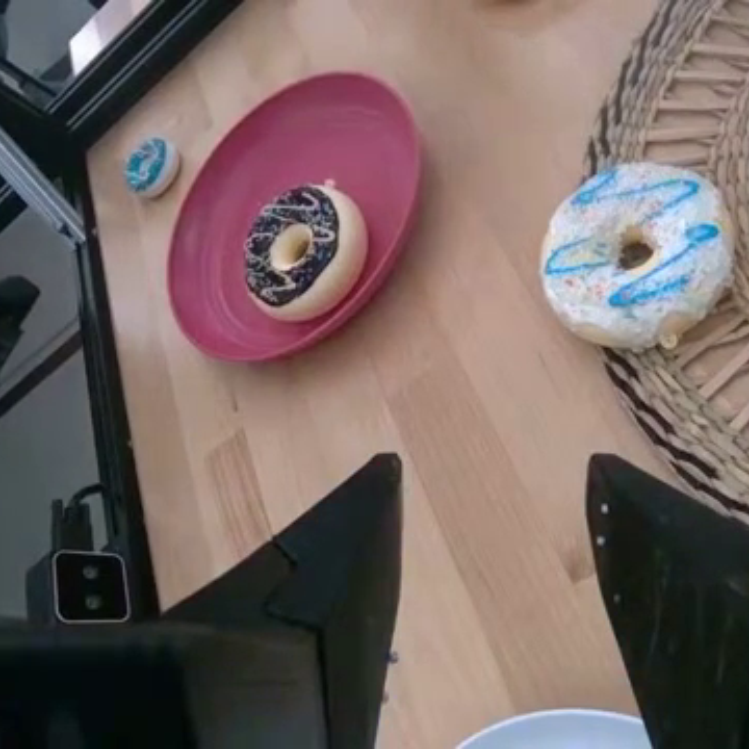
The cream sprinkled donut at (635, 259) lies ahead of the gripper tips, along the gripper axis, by 7.8 inches.
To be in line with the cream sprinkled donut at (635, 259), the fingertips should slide 2.9 inches to the right.
